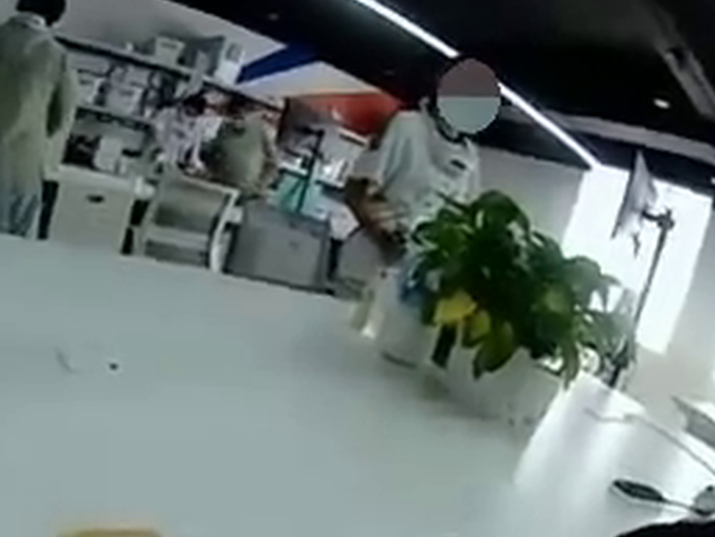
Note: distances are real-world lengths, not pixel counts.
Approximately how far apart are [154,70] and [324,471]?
255.87 inches

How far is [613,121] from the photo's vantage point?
6.02 meters

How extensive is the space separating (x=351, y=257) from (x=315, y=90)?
5.35 m

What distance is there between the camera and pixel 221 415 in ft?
1.78

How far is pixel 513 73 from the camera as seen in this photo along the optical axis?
604.7cm

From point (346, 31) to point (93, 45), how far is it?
282.8cm

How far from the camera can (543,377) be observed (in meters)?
0.85

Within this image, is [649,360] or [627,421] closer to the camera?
[627,421]

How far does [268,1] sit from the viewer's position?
6065 millimetres

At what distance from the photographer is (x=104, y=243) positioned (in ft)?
10.18

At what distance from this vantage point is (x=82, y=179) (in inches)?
115.81

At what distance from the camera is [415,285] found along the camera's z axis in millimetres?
1062

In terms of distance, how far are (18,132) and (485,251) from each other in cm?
221.4

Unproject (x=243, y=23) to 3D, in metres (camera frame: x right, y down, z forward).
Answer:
(-1.218, -2.949, 6.522)

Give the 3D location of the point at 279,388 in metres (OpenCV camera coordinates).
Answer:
(-0.091, 0.141, 0.683)

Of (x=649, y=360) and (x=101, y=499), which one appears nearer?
(x=101, y=499)

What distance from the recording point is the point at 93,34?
562.5cm

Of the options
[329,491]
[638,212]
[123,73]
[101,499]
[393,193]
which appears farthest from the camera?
[123,73]

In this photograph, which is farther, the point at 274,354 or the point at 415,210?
the point at 415,210

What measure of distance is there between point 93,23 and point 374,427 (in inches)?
250.48

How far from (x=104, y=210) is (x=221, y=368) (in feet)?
8.93

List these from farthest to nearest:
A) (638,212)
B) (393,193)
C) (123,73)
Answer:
(123,73), (638,212), (393,193)

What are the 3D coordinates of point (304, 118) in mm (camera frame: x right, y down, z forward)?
(-432, -1346, 5150)
